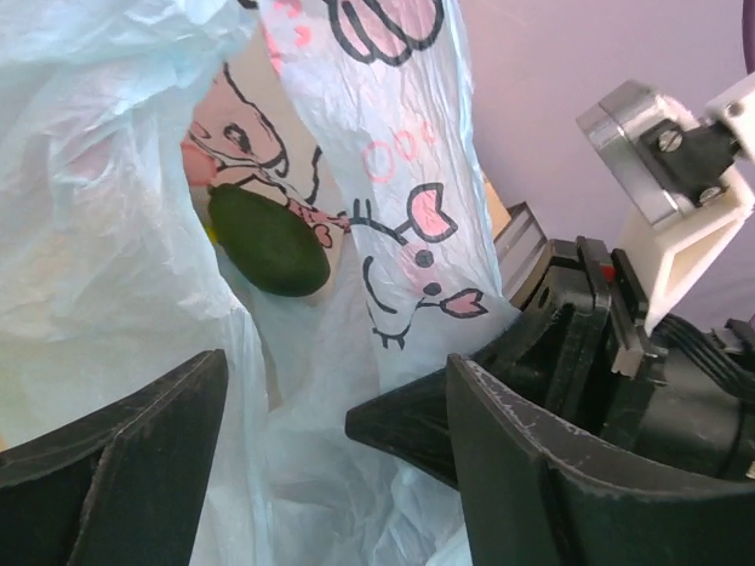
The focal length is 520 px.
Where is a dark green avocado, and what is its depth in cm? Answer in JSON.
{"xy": [270, 243], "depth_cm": 35.5}
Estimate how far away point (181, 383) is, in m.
0.114
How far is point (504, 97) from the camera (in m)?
0.551
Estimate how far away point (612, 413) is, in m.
0.161
